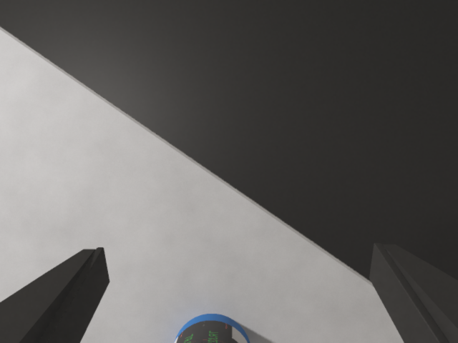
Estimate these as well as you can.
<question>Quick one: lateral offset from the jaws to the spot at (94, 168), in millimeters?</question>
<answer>left: 120 millimeters</answer>
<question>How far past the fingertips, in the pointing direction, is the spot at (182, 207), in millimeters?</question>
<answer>179 millimeters</answer>
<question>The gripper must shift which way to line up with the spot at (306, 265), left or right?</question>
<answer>right</answer>
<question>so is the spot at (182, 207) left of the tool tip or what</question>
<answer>yes</answer>
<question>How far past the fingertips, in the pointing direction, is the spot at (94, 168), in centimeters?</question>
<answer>19.1 centimeters</answer>
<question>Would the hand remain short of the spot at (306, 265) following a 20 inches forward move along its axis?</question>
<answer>no</answer>
